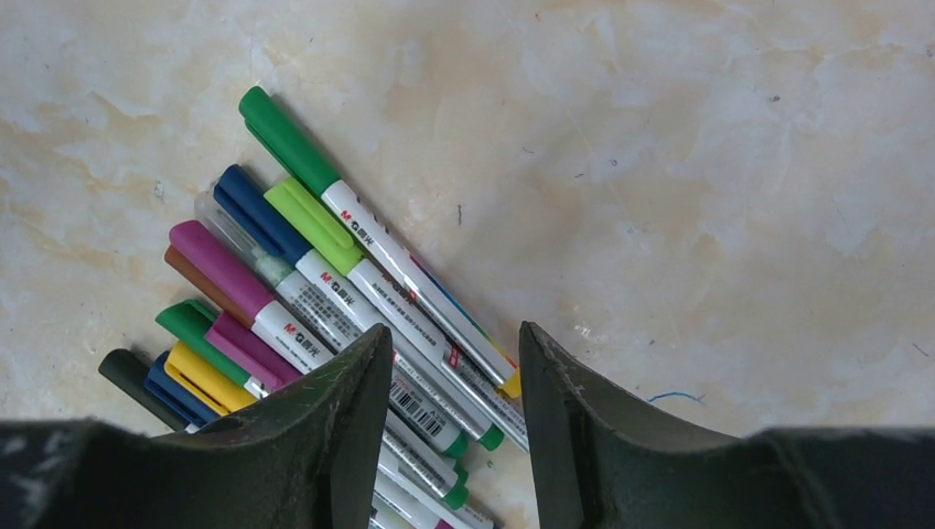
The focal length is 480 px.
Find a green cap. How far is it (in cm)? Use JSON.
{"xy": [270, 126], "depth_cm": 16.2}
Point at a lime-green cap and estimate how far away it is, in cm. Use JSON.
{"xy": [287, 195], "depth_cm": 16.5}
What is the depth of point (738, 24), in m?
0.151
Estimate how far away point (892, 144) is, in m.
0.154
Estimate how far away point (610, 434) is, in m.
0.067
